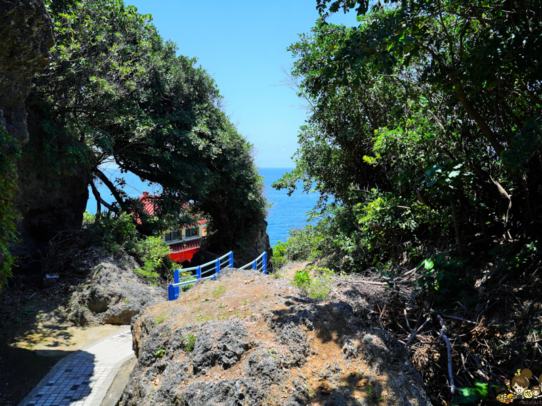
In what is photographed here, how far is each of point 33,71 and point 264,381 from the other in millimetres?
6168

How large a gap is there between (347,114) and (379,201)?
3691mm

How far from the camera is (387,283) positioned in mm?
5516

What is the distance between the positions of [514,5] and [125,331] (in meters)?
9.61

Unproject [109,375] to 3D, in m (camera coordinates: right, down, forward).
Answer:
(-2.82, 3.02, 6.28)

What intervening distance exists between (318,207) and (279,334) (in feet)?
28.3

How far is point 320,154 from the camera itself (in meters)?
11.2

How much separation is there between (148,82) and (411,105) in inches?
373

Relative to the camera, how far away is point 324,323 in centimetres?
442

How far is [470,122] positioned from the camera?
6908mm

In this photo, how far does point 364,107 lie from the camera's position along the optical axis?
10286 mm

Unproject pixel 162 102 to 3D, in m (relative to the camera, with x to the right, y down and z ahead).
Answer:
(-4.29, -3.97, 14.24)

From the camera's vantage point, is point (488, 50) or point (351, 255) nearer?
point (488, 50)

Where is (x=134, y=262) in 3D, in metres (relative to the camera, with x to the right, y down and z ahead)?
(-4.31, 1.89, 11.36)

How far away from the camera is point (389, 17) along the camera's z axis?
5.19 metres

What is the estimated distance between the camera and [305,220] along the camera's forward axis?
12.4 meters

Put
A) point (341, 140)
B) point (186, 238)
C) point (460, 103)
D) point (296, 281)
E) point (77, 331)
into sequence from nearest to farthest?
point (296, 281) < point (460, 103) < point (77, 331) < point (341, 140) < point (186, 238)

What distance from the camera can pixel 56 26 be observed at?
351 inches

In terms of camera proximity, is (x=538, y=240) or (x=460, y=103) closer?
(x=538, y=240)

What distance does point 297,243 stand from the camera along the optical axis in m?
14.4

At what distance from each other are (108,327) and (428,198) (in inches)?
308

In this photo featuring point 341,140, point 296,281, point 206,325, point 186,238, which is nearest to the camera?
point 206,325

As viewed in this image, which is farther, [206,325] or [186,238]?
[186,238]
